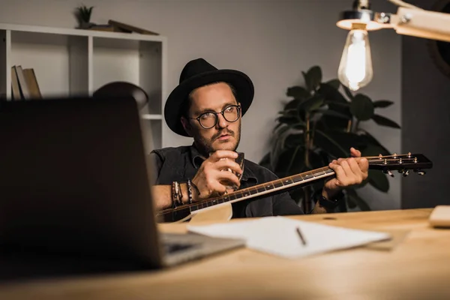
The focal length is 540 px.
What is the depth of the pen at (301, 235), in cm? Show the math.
Opposite edges: (296, 227), (305, 245)
Actual span across the line of sight ≈ 2.7 cm
Apparent span = √((305 − 296)² + (245 − 227)²) = 20 px
Depth = focal length × actual span ÷ apparent span = 540 × 2.7 ÷ 20 = 72.9 cm
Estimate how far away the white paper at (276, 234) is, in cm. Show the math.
Opposite edges: (187, 227), (389, 237)
Actual span across the line of sight ≈ 29.1 cm
Apparent span = √((389 − 187)² + (237 − 227)²) = 202 px
Depth = focal length × actual span ÷ apparent span = 540 × 29.1 ÷ 202 = 77.8 cm
